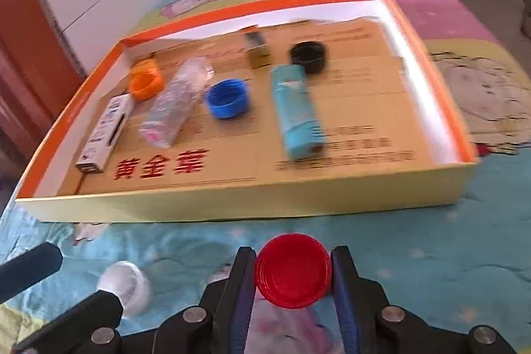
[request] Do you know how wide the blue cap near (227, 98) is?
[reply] 3.0 centimetres
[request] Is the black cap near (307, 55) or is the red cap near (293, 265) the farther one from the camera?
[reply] the black cap
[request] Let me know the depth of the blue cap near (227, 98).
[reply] 21.2 centimetres
